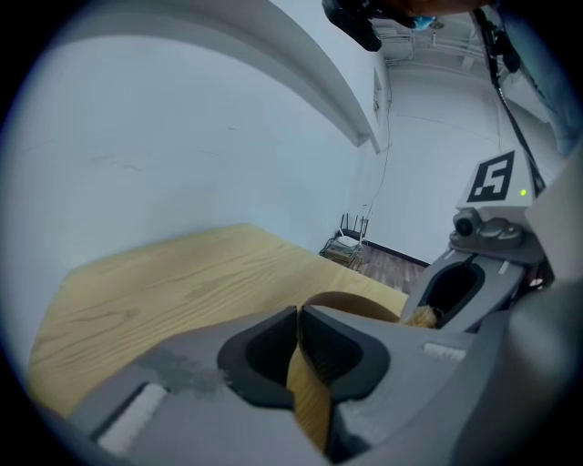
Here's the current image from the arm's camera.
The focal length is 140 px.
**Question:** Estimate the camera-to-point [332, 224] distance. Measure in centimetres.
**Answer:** 122.8

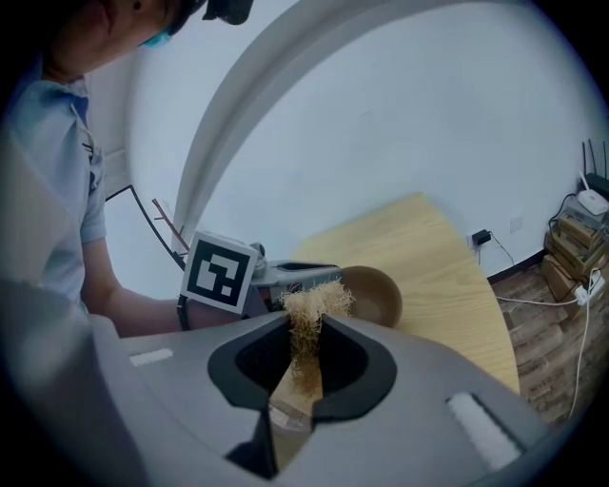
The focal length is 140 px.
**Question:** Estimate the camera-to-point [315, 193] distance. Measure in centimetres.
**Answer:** 58.5

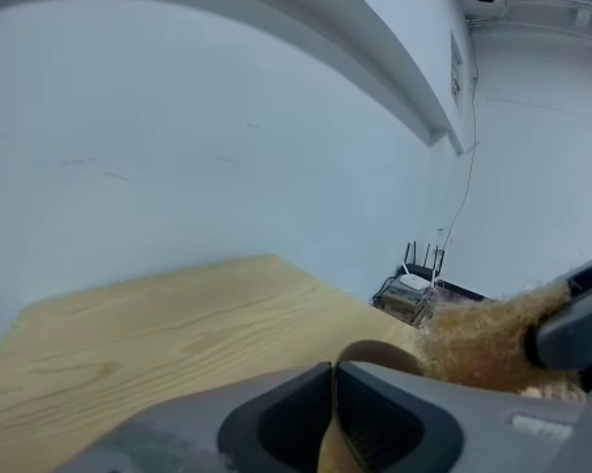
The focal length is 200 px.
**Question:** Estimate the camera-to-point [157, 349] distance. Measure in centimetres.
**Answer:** 18.4

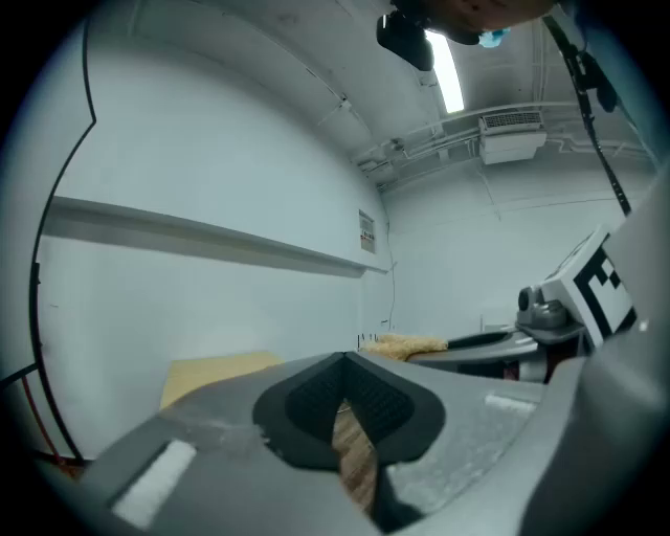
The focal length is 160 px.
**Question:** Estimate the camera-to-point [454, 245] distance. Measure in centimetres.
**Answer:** 174.2

